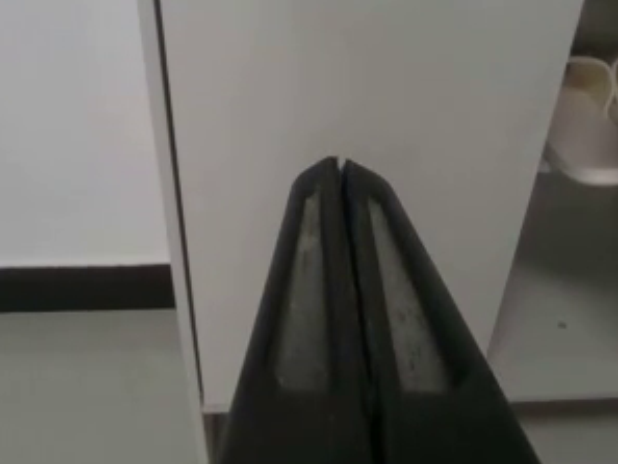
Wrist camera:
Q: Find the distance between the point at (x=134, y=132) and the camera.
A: Looks like 671 mm.
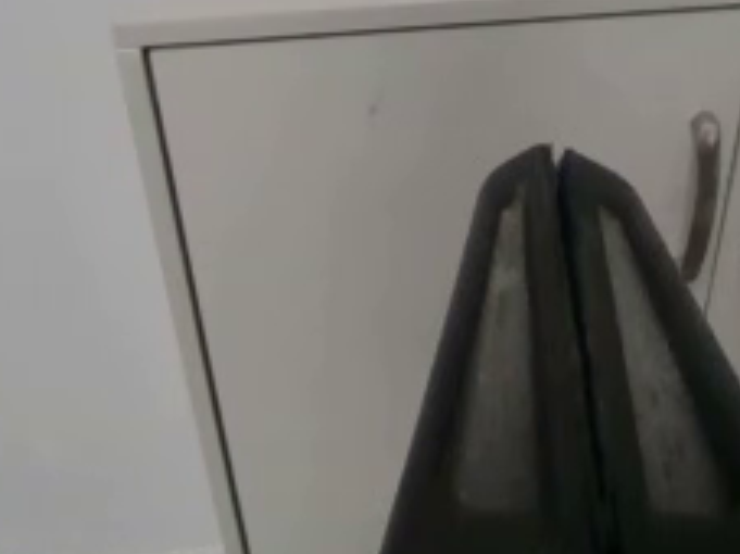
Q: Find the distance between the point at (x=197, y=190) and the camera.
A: Looks like 395 mm.
